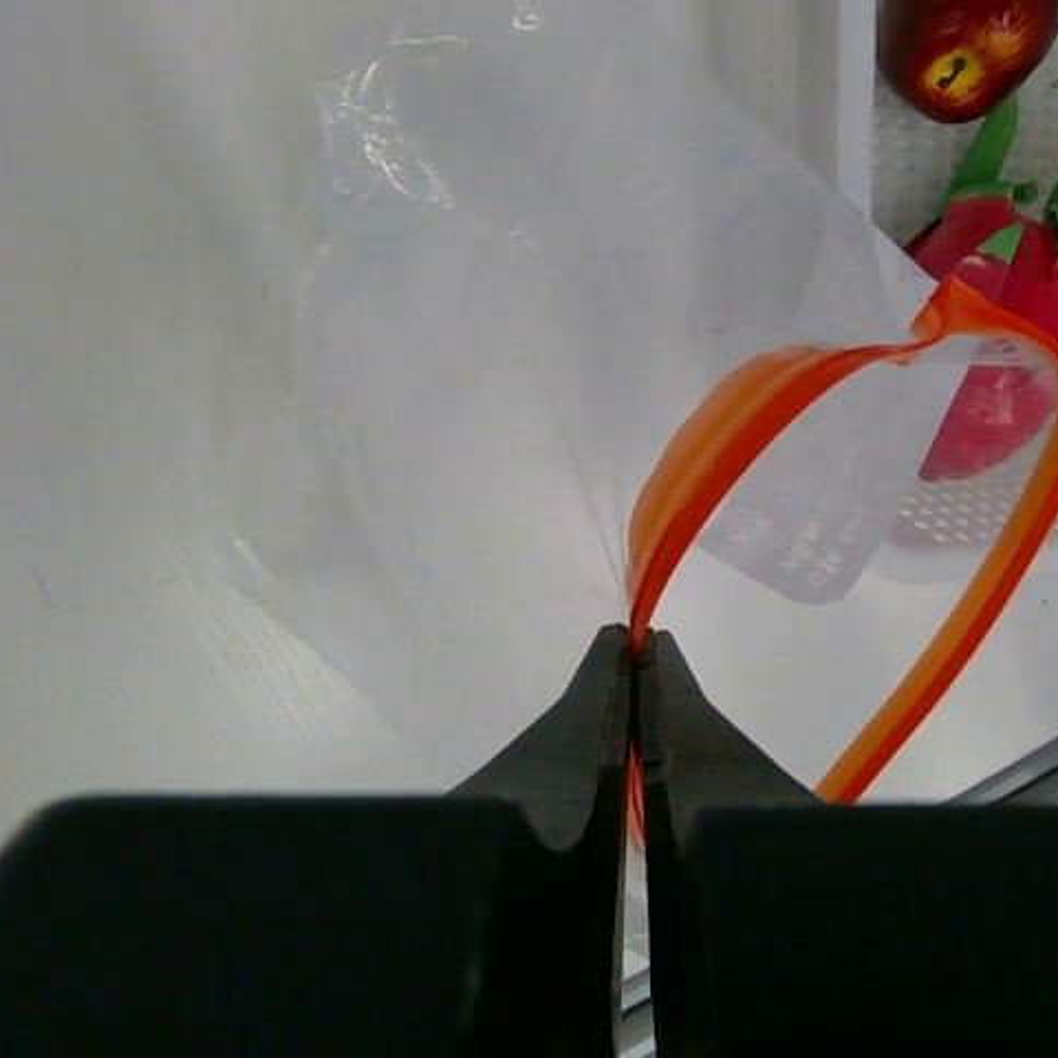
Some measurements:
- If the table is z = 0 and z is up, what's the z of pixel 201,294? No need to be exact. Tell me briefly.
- Measured up from the table, pixel 201,294 is at 0 centimetres.
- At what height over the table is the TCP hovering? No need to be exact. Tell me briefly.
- The fingertips are 26 centimetres off the table.
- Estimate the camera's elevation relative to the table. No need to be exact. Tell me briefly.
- The lens's height over the table is 40 centimetres.
